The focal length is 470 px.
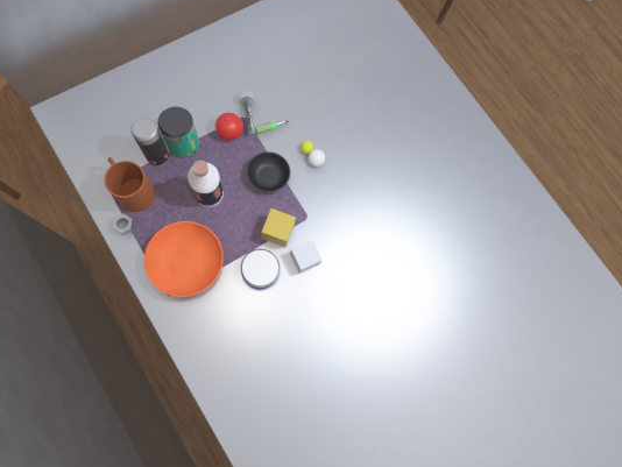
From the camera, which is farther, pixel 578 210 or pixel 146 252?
pixel 578 210

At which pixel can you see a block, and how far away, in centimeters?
(278,227), 101.0 centimeters

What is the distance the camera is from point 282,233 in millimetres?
1007

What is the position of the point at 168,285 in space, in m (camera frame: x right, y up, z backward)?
(-0.305, -0.111, -0.995)

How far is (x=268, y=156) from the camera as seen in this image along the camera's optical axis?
1.092 meters

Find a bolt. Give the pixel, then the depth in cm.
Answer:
[247,103], 111.5 cm

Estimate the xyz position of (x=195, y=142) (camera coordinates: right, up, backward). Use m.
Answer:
(-0.264, 0.206, -1.058)

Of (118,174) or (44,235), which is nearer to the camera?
(118,174)

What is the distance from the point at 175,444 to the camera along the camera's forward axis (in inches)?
63.02

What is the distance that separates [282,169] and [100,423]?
737 millimetres

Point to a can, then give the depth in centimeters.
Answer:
(149, 141), 96.2 centimeters

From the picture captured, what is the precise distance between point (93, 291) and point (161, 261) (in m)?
0.873

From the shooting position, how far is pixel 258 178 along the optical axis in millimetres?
1091

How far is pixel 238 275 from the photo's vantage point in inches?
40.71

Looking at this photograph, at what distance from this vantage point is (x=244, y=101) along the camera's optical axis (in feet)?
3.672

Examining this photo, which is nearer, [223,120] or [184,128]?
[184,128]

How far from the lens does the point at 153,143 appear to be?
0.977 metres

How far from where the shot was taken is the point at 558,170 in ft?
7.069

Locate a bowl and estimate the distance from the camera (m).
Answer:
(268, 171), 1.098 m

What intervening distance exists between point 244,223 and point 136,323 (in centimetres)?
97.0

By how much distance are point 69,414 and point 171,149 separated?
603 millimetres
